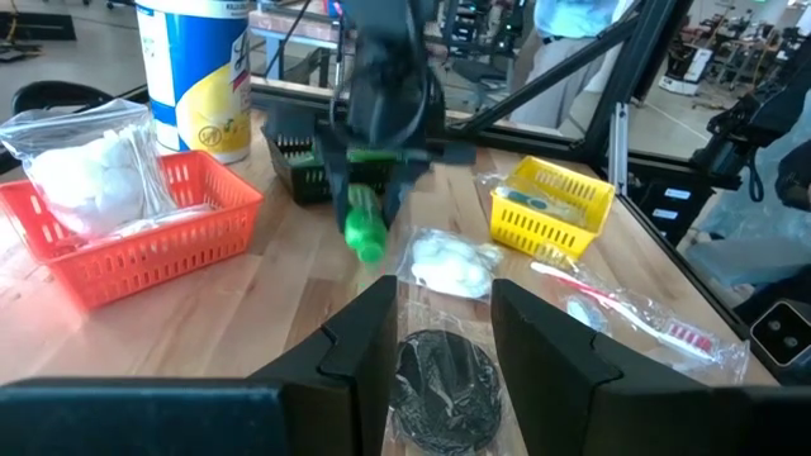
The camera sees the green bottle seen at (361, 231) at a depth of 35.6 cm.
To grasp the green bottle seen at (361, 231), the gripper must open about 3.5 cm.
